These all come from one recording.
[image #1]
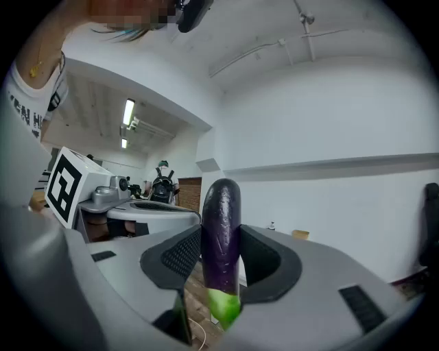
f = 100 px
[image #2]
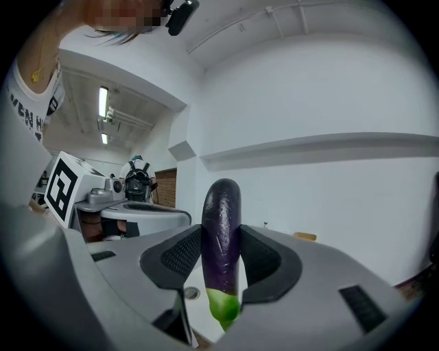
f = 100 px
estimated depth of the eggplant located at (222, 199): 11.1 cm
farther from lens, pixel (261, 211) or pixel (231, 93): pixel (231, 93)
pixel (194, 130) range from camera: 119.9 cm
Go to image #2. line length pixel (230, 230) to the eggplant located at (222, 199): 3.2 cm
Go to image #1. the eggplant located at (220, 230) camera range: 9.5 cm
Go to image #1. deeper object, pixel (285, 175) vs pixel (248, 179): pixel (248, 179)
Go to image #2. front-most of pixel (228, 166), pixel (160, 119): pixel (228, 166)
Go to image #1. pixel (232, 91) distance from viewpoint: 184.6 cm
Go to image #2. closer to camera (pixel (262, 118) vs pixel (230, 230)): pixel (230, 230)
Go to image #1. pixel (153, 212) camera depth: 9.3 cm
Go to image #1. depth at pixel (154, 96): 101.3 cm
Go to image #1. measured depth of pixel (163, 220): 9.2 cm
